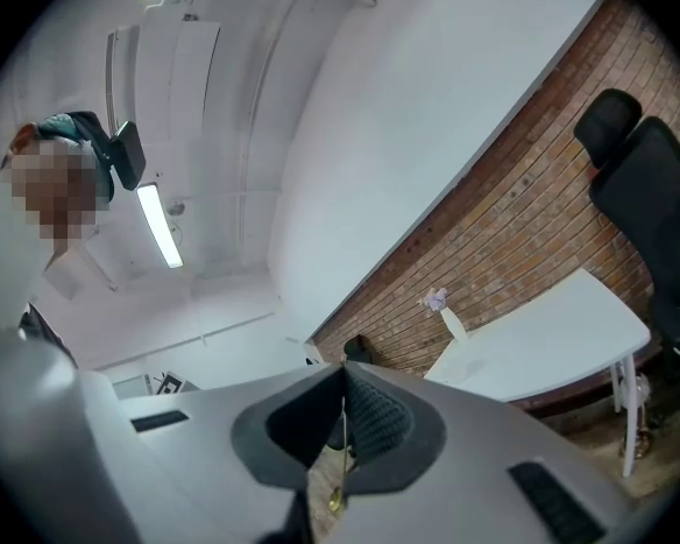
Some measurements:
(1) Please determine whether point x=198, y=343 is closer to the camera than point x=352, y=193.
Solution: No.
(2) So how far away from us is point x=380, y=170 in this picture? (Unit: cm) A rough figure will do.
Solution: 100 cm.
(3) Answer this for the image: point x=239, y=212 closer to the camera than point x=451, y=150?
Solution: No.
